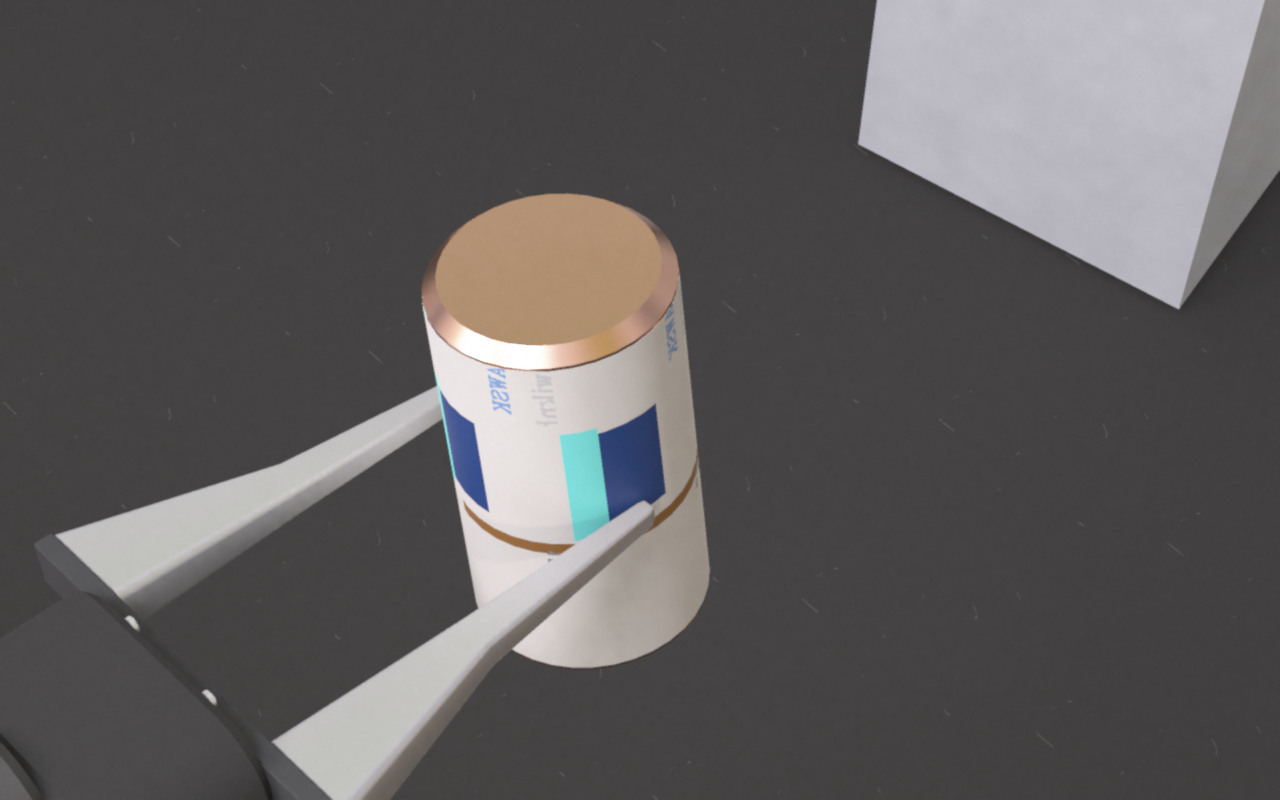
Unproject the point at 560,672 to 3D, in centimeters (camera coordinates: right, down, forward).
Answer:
(-4.6, 15.7, 178.2)

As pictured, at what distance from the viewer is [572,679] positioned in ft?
5.84

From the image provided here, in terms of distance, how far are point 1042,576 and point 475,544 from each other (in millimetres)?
1041

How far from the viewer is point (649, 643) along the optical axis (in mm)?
842

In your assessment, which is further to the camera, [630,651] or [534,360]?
[630,651]

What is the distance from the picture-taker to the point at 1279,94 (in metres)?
1.89

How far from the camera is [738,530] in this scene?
6.046 feet

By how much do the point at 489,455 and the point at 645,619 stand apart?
73mm

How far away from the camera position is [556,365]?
30.07 inches

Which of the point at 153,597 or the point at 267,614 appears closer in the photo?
the point at 153,597

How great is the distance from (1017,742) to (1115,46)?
1.351 feet

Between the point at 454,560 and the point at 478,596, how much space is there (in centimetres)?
97.5

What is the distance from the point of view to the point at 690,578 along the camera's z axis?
2.762 feet

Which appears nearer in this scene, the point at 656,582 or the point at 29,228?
the point at 656,582

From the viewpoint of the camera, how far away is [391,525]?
183.8cm

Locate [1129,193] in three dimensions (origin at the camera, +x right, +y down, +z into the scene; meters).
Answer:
(0.301, -0.127, 1.896)

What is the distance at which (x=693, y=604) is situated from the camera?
33.44 inches
